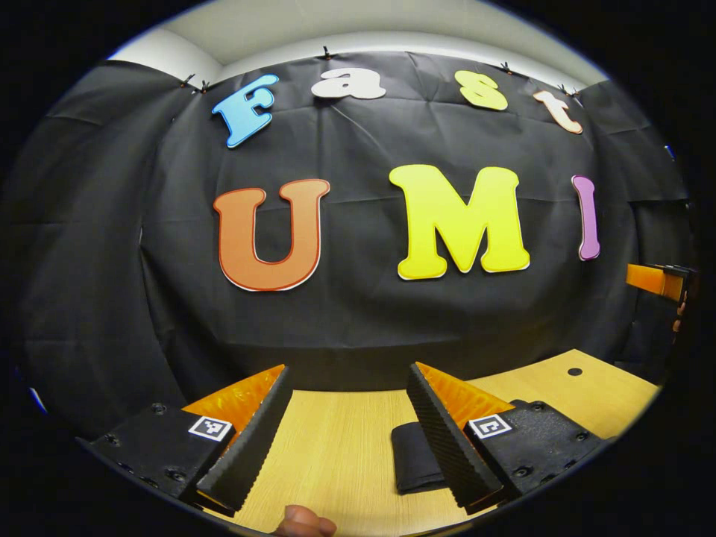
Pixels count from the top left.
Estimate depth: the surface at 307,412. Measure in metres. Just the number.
0.47
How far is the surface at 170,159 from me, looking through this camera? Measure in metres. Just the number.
0.51
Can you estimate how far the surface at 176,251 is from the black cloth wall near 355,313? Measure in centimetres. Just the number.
53
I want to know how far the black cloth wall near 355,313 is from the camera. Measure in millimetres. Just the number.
510
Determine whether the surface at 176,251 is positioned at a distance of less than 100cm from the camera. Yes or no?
Yes
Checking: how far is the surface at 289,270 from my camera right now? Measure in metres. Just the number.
0.52
